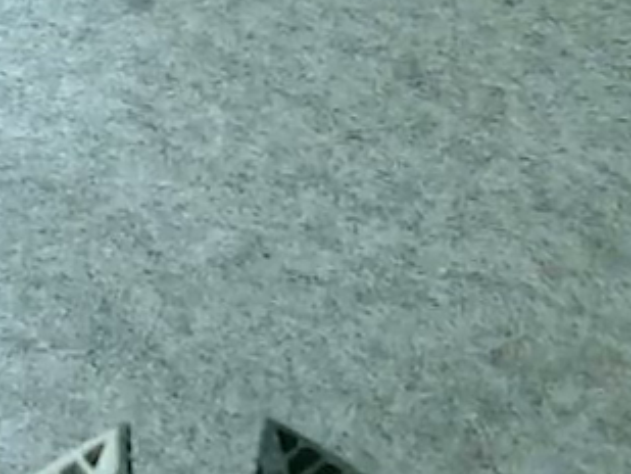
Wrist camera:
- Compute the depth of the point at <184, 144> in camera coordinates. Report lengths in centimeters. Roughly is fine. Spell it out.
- twenty-seven centimetres
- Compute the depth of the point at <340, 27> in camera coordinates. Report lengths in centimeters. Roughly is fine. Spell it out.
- thirty-two centimetres
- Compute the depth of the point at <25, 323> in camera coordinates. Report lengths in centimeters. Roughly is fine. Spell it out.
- twenty-one centimetres
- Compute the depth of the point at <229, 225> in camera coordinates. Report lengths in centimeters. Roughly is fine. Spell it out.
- twenty-five centimetres
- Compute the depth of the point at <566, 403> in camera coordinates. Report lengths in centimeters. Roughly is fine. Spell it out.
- twenty-three centimetres
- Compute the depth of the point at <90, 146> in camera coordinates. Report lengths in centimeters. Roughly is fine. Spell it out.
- twenty-six centimetres
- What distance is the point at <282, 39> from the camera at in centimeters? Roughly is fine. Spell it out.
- thirty-one centimetres
